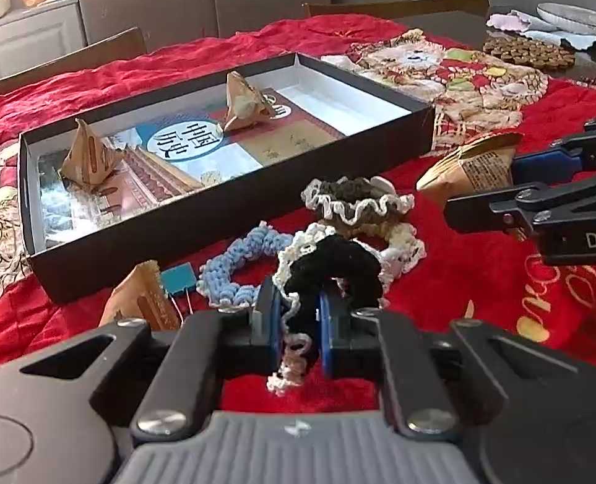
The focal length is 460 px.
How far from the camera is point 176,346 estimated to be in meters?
0.087

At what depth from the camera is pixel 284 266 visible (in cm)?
15.1

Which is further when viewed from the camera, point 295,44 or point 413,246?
point 295,44

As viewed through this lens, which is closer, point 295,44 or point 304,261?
point 304,261

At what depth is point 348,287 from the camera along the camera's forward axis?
0.502ft

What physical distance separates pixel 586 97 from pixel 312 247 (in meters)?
0.476

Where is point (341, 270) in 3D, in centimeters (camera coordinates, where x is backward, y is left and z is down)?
(-15.0, -1.4, 0.9)

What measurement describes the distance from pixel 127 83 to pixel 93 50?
34.3 cm

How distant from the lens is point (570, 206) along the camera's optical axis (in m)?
0.145

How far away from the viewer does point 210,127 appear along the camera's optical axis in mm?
429

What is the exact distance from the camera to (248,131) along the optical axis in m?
0.415

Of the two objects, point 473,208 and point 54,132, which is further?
point 54,132

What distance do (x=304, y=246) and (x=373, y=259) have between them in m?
0.024

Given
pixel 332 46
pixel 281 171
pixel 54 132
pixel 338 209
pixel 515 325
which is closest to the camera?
pixel 515 325

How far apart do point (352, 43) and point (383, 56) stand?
7.9cm

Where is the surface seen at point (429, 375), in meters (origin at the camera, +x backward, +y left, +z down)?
(-0.077, -0.023, 0.024)

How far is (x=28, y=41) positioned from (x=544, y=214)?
190.2 cm

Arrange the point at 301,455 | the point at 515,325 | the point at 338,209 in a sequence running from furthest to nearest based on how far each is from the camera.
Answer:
1. the point at 338,209
2. the point at 515,325
3. the point at 301,455

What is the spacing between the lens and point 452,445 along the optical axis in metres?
0.059

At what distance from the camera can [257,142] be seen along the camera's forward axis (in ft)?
1.310

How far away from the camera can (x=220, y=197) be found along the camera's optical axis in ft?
0.936

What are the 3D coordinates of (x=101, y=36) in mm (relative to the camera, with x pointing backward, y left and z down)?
(-1300, 649, -654)

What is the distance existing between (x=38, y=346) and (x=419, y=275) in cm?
23.0
